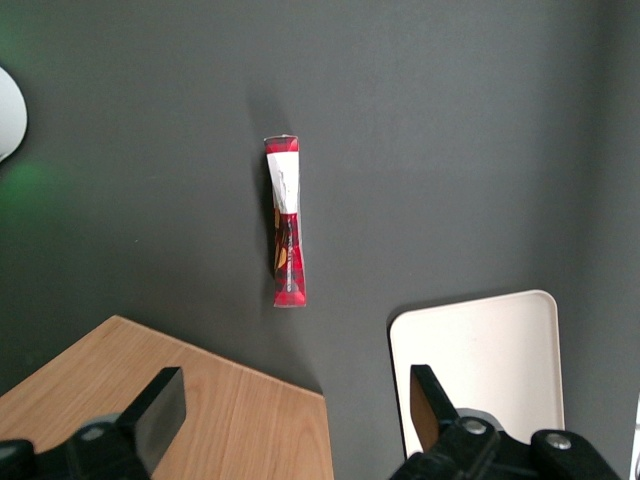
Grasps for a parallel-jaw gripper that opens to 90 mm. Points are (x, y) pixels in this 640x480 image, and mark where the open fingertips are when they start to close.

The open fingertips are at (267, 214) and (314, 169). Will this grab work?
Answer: Yes

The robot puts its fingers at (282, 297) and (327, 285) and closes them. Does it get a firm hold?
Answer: No

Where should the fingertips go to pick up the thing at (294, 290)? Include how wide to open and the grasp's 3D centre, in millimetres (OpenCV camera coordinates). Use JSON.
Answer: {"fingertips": [[274, 223], [306, 222]], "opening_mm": 41, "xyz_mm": [-42, -29, 496]}

